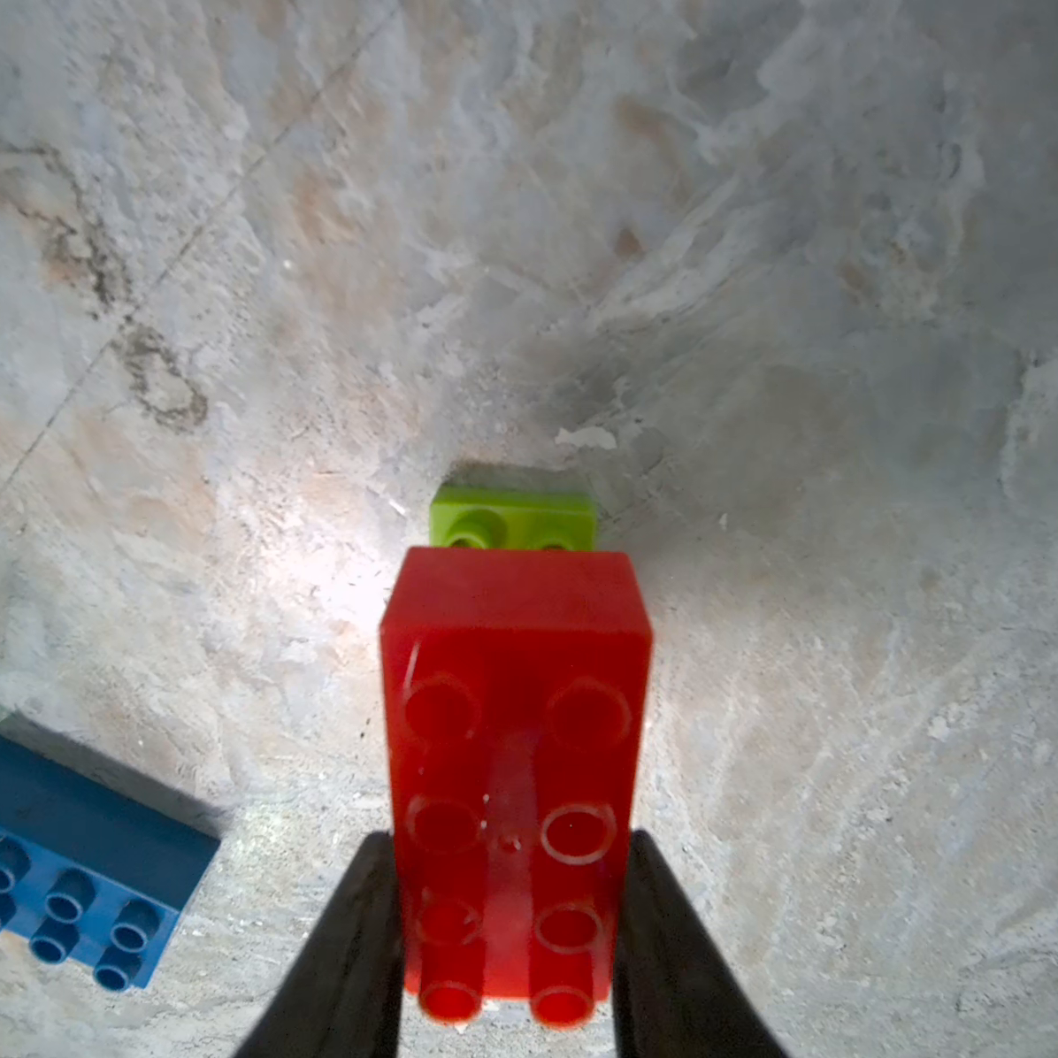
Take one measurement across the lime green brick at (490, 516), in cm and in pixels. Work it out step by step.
True size ≈ 3.2 cm
Opposite edges: (429, 515), (597, 520)
Apparent size = √((597 - 429)² + (520 - 515)²) = 168 px
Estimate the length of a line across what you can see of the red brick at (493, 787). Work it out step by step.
True size ≈ 3.1 cm
Opposite edges: (388, 784), (635, 792)
Apparent size = √((635 - 388)² + (792 - 784)²) = 247 px
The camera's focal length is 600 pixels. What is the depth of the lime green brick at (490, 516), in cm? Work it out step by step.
Distance from the camera = focal length · true size / apparent size = 600 · 3.2 / 168 = 11.4 cm
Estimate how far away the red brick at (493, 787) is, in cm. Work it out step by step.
Distance from the camera = focal length · true size / apparent size = 600 · 3.1 / 247 = 7.5 cm
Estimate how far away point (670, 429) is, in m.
0.114
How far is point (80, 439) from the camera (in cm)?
11.9
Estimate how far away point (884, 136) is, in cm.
9.6
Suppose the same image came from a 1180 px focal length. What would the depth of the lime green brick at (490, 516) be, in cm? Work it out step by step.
Distance from the camera = focal length · true size / apparent size = 1180 · 3.2 / 168 = 22.5 cm
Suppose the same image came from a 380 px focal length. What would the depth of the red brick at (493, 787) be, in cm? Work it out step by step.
Distance from the camera = focal length · true size / apparent size = 380 · 3.1 / 247 = 4.8 cm
